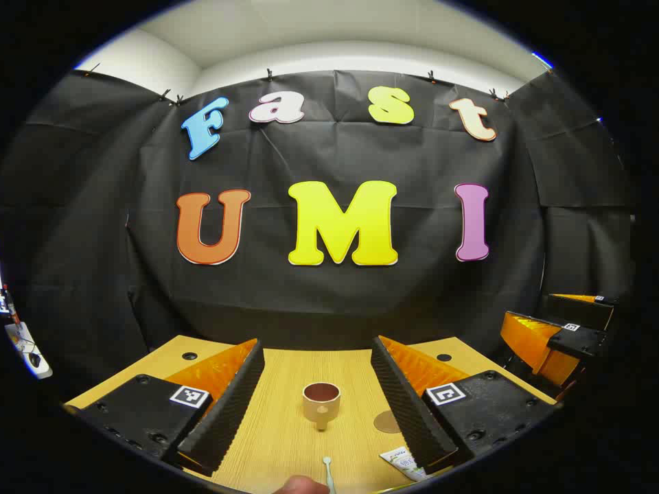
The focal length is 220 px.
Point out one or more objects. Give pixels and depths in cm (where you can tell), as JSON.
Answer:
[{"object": "round brown coaster", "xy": [386, 421]}, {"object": "toothbrush", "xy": [329, 479]}, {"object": "tan cup", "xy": [321, 402], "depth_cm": 28.8}, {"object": "wooden desktop", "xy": [278, 439]}, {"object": "toothpaste tube", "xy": [401, 462]}]

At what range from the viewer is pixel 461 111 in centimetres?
63.7

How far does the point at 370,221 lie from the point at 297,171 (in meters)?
0.290

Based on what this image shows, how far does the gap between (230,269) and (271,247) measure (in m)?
0.156

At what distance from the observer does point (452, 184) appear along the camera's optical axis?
0.638 metres

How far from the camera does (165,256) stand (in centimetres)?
62.0

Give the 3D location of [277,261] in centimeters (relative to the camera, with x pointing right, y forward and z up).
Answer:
(-15.5, 64.3, -4.8)

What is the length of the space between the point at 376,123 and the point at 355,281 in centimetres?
62.0

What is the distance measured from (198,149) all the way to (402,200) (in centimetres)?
76.5

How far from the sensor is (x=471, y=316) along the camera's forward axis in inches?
24.63

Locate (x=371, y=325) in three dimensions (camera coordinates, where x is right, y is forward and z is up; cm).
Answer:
(13.5, 64.1, -27.9)

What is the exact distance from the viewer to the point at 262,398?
1.227 feet

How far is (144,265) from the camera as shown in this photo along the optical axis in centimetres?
60.7

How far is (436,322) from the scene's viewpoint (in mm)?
646

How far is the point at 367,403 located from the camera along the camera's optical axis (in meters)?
0.372
